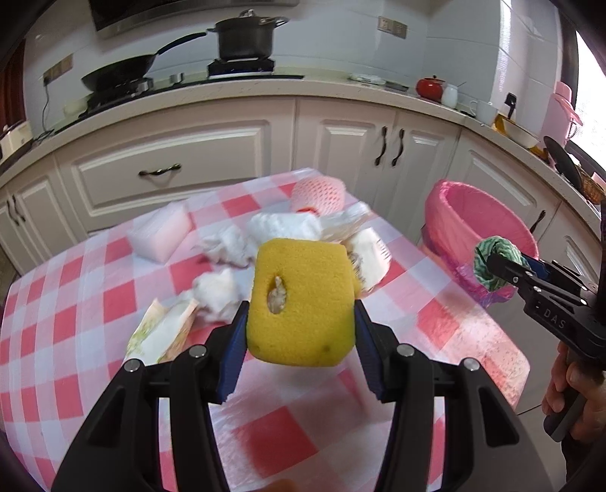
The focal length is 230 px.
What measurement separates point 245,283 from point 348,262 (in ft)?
0.590

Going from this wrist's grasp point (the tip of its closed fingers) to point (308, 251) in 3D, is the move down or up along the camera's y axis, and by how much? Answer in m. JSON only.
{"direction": "up", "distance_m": 0.033}

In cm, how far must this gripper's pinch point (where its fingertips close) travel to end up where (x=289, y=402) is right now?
11.8

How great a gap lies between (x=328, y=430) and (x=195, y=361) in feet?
0.541

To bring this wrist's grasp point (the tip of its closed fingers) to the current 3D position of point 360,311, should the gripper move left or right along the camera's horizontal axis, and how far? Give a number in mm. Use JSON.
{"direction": "right", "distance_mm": 28}

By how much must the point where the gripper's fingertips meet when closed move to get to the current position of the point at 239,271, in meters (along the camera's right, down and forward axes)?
(-0.079, -0.006, 0.158)

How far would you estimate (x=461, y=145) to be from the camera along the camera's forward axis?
0.637m

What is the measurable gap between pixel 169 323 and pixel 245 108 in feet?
1.638

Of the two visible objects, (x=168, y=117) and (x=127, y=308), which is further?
(x=168, y=117)

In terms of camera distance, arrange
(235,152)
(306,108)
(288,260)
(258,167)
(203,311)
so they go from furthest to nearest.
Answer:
(258,167) → (235,152) → (306,108) → (203,311) → (288,260)

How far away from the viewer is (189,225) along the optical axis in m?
0.334

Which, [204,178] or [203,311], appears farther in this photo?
[204,178]

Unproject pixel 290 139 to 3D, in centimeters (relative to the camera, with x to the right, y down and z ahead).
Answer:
(-2.9, -28.7, 56.6)

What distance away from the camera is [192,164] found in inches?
21.39

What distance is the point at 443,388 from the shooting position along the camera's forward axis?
0.061m

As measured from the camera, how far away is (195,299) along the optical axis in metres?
0.213

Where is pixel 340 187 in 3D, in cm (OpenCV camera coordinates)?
(6.1, -9.7, 35.5)

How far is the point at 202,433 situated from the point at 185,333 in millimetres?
193

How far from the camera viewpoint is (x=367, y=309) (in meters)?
0.261

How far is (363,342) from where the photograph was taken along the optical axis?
9.3cm

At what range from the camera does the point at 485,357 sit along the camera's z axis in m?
0.206

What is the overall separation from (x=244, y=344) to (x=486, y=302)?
1.205 feet

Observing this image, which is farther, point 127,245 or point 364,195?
point 364,195

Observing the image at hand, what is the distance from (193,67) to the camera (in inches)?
28.58

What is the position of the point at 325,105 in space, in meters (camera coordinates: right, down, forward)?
(0.061, -0.366, 0.512)

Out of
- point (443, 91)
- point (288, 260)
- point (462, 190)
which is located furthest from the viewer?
point (443, 91)

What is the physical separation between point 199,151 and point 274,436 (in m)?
0.604
